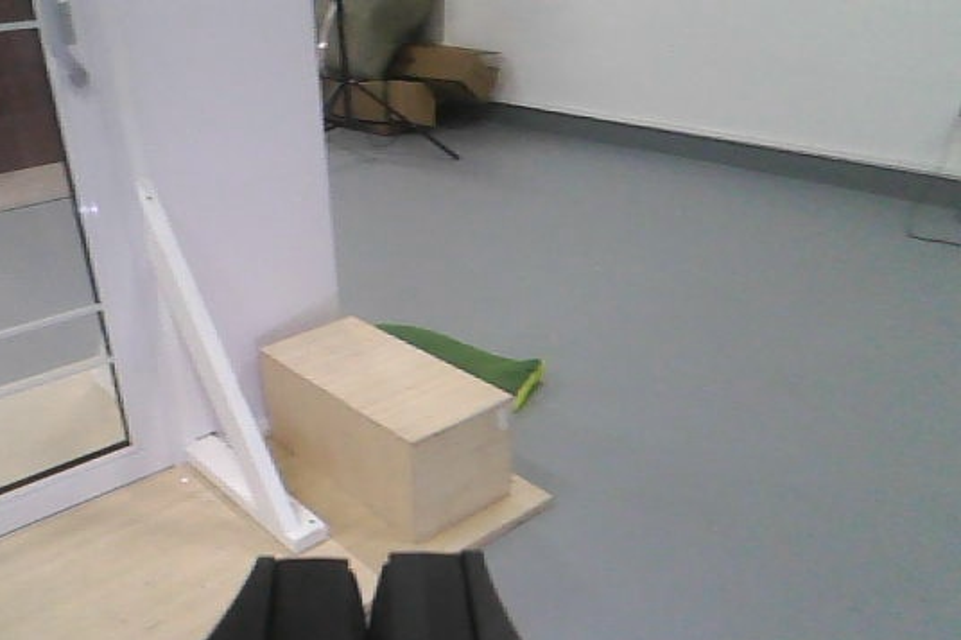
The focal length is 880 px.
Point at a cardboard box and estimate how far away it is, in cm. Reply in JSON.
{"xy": [389, 422], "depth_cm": 146.3}
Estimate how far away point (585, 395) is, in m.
1.977
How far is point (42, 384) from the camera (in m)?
1.550
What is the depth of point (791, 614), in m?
1.366
